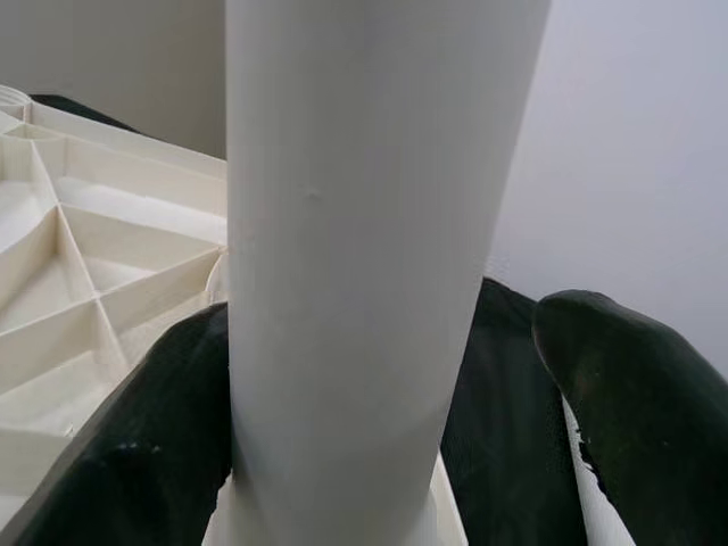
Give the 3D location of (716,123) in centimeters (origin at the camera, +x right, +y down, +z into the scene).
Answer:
(28.1, -11.4, 36.0)

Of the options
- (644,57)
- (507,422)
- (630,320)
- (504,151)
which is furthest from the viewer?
(644,57)

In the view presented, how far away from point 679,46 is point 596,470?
40.3cm

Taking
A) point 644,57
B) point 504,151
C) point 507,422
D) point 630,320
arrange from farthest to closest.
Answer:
point 644,57
point 507,422
point 630,320
point 504,151

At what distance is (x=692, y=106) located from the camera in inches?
14.24

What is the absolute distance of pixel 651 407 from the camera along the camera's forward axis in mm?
66

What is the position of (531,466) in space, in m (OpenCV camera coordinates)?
(0.089, 0.105, 0.239)

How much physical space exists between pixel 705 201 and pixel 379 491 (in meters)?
0.428

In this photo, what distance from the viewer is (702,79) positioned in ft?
1.163

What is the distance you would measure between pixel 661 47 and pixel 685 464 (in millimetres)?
405

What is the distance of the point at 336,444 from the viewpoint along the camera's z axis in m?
0.063

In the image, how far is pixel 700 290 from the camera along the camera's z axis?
0.398 meters

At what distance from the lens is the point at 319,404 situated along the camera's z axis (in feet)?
0.200

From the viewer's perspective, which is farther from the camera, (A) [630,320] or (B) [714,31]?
(B) [714,31]

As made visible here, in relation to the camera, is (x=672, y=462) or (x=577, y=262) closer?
(x=672, y=462)

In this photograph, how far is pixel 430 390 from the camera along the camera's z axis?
6.8 cm

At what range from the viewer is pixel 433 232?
0.182 ft

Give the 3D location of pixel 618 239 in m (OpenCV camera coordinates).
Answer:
(0.230, -0.025, 0.408)

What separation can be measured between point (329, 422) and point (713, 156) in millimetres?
435

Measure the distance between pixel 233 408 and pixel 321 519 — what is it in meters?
0.022

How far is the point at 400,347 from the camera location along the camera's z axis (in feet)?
0.199

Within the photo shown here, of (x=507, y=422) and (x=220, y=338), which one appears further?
(x=507, y=422)

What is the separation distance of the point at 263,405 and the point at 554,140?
1.329ft
